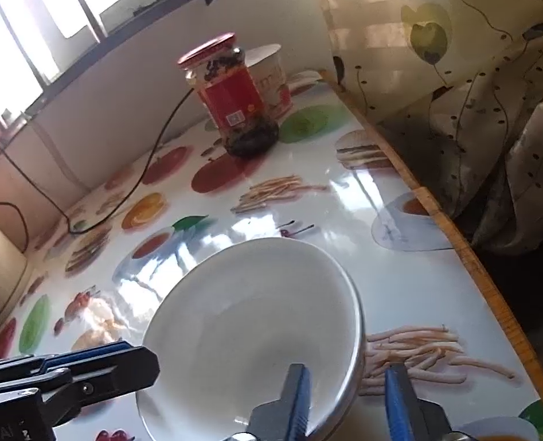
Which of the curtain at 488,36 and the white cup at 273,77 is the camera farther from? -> the white cup
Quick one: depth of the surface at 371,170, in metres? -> 0.277 m
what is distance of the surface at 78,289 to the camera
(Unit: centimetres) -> 37.8 cm
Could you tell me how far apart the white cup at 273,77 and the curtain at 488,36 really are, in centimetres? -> 25.8 cm
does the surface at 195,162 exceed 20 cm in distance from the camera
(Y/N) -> Y
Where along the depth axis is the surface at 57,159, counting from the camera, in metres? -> 0.593 m
